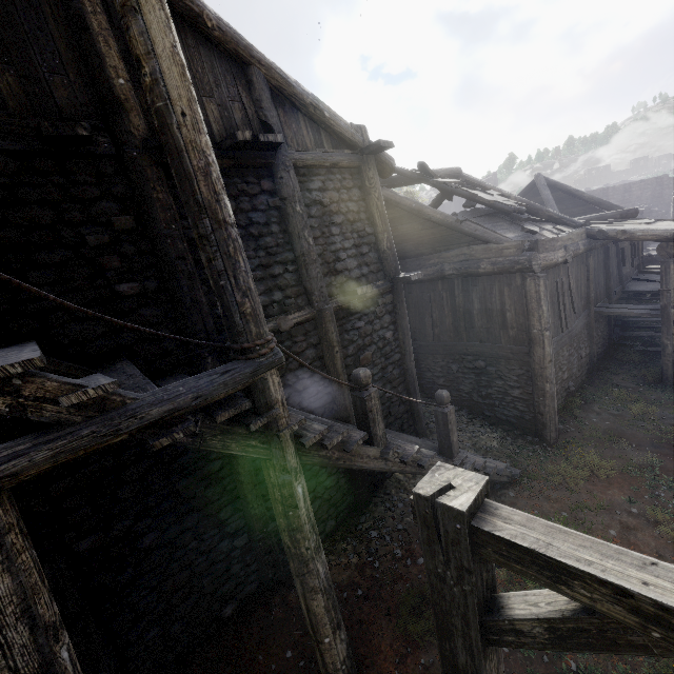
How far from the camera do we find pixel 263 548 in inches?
239

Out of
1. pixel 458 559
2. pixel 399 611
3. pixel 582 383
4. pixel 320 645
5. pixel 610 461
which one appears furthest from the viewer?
pixel 582 383

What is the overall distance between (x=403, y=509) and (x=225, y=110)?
28.4 feet

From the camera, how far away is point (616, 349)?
1386 centimetres

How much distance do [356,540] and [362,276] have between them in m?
5.69

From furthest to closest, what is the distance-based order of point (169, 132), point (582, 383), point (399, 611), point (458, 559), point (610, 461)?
point (582, 383), point (610, 461), point (399, 611), point (169, 132), point (458, 559)

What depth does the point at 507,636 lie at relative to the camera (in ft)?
5.60

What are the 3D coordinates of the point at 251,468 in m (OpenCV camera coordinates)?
(-1.49, 2.28, 5.86)

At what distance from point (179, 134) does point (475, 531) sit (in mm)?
3682

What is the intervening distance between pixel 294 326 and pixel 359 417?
7.60 feet

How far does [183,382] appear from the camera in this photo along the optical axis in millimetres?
3076

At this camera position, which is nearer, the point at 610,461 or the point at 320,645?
the point at 320,645

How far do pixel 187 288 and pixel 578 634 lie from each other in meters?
5.29

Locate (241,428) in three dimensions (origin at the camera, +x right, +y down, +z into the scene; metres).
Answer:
(-0.97, 0.93, 3.45)

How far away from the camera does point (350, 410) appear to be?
7270 mm

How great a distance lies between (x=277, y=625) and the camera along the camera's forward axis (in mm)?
5699

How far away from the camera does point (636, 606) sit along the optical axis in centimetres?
123

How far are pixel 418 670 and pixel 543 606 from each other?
5001 mm

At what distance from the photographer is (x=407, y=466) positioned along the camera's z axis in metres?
5.27

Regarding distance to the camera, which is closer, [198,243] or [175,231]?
[198,243]

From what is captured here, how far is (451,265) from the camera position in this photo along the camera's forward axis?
10328 mm

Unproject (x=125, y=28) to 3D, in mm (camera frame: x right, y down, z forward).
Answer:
(-1781, -2598, 2842)
